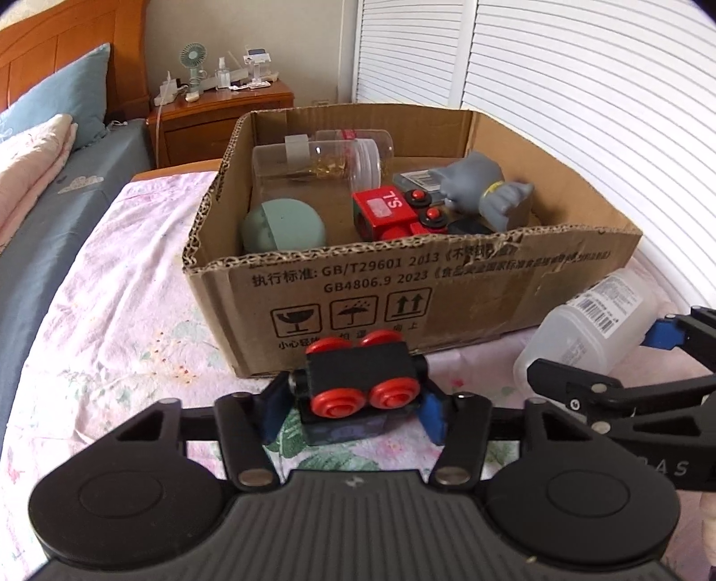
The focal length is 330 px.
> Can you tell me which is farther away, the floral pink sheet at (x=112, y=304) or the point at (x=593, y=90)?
the point at (x=593, y=90)
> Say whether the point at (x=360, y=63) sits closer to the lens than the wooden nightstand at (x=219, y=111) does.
no
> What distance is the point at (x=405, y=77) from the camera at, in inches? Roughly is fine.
34 in
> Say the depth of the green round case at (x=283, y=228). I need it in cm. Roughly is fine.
19 cm
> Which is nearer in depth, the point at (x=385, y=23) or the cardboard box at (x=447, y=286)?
the cardboard box at (x=447, y=286)
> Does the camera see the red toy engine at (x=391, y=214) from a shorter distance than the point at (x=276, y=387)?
no
